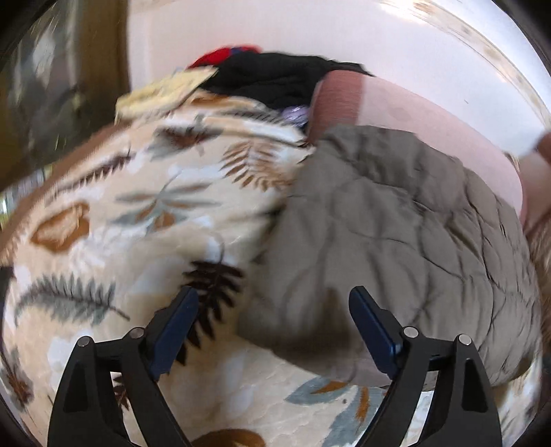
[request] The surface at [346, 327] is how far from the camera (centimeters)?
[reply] around 11.6 centimeters
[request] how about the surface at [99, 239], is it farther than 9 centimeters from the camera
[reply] yes
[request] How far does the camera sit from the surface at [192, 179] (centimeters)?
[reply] around 31.2 centimeters
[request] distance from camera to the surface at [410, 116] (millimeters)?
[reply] around 348 millimeters
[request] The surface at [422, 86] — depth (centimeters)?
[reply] around 44.1 centimeters
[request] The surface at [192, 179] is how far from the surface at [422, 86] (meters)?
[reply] around 0.738 meters
